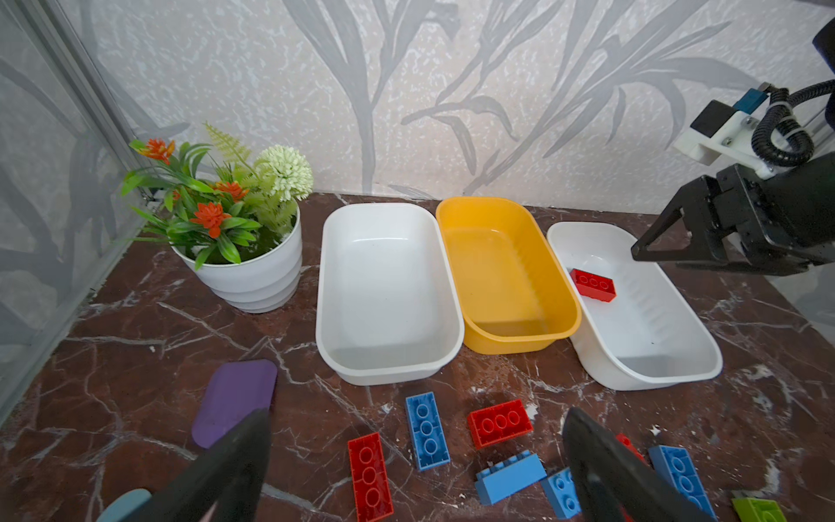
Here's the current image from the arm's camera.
To push the flower pot at (256, 285) off the farther of the photo's left and right edges, which side of it do I poke, right or left?
[A] left
[B] right
Answer:
A
If we keep only the pixel columns to the left of the red lego at (372, 495)'s center, is the blue brick at (500, 481)'s center kept?
[A] no
[B] yes
Answer:
A
In a list sorted by decreasing x-coordinate, would an object exactly at the image centre come after or before the flower pot at (256, 285)?
[A] before
[B] after
Answer:
A
If a text caption were centered exactly between the blue brick at (500, 481) and the red lego at (372, 495), on which side of the caption would the blue brick at (500, 481) be: right or left?
[A] left
[B] right
Answer:
B
